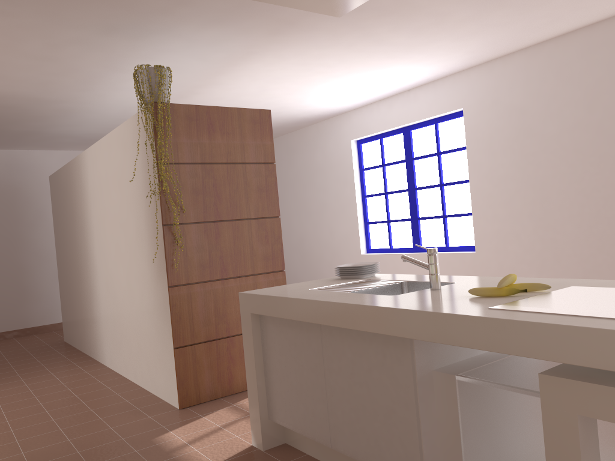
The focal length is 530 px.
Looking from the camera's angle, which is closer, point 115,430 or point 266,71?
point 115,430

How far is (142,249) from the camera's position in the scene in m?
3.81

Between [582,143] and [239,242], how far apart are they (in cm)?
289

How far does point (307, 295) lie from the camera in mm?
2378

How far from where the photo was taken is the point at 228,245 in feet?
12.1

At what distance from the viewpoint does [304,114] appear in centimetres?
656

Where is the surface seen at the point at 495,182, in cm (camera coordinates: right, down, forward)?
(177, -46, 502)

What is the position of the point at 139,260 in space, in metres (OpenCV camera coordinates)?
(-1.22, 0.22, 3.88)

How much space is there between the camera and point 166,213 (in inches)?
136

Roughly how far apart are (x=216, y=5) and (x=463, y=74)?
288cm

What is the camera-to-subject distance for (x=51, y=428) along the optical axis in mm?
3313

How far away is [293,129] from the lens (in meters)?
7.48

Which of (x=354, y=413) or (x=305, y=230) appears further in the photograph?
(x=305, y=230)

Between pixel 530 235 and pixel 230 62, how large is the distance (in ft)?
9.88

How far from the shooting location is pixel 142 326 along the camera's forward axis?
3943mm

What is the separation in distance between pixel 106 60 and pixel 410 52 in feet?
8.03

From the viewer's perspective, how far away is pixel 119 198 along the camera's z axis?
4174 millimetres

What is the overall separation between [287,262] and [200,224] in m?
4.52

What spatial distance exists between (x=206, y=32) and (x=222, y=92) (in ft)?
5.18

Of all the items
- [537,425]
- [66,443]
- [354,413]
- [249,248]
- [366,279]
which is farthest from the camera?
[249,248]

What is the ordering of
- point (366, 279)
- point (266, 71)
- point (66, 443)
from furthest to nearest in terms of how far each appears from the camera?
point (266, 71) > point (66, 443) > point (366, 279)

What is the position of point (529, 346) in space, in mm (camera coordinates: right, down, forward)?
(594, 309, 1426)

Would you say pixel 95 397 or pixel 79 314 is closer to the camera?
pixel 95 397
